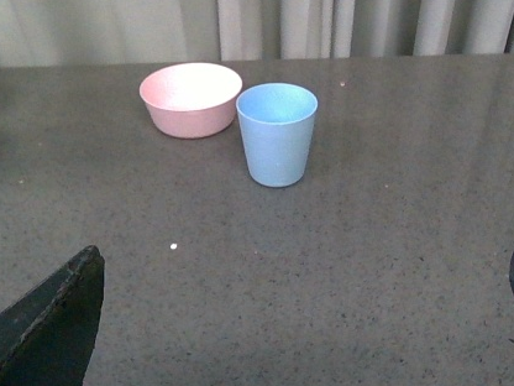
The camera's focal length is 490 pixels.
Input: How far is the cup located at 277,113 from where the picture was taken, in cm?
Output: 50.4
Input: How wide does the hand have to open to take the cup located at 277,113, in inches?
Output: 2.5
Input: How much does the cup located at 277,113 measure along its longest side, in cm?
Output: 10.4
